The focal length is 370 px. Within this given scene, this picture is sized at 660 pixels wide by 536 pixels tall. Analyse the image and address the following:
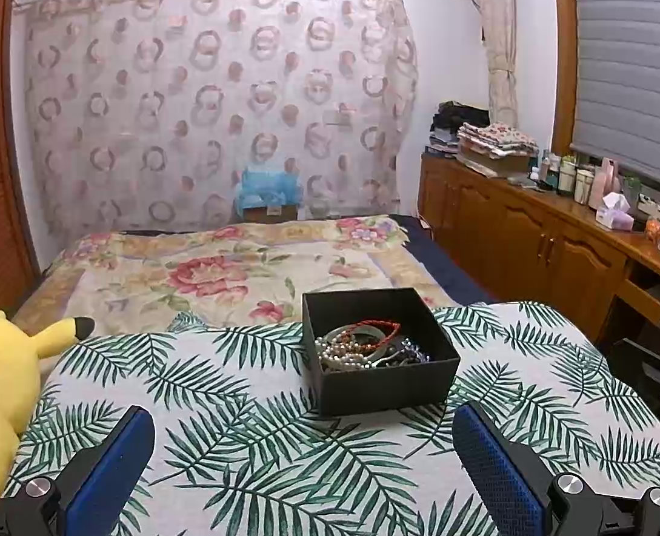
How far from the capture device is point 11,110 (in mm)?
1378

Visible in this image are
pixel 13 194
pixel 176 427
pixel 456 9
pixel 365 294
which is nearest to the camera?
pixel 176 427

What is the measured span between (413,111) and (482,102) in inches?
19.90

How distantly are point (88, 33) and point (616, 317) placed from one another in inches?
111.97

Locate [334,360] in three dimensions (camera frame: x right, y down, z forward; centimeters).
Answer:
(0.4, 8.5, 33.9)

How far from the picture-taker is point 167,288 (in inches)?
42.20

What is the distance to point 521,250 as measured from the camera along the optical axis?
1.544 meters

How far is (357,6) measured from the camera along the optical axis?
71.01 inches

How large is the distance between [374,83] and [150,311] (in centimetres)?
178.9

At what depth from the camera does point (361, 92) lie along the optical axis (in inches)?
79.92

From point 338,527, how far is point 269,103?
2101 millimetres

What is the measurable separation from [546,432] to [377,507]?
19.1 cm

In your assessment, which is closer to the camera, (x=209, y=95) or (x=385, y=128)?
(x=209, y=95)

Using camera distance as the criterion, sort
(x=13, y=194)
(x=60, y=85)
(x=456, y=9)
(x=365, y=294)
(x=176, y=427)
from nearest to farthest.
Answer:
(x=176, y=427), (x=365, y=294), (x=13, y=194), (x=60, y=85), (x=456, y=9)

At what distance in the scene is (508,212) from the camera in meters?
1.614

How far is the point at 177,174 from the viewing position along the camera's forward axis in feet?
6.438

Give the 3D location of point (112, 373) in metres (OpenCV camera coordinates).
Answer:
(-0.234, 0.110, 0.342)

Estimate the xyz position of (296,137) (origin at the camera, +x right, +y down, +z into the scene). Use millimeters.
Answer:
(-188, -764, 2086)

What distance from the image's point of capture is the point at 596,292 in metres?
1.138

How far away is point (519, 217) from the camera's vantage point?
5.056 feet

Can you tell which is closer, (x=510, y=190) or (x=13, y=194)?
(x=13, y=194)

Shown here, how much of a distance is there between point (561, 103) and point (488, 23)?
0.681 metres

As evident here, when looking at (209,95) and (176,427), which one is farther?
(209,95)
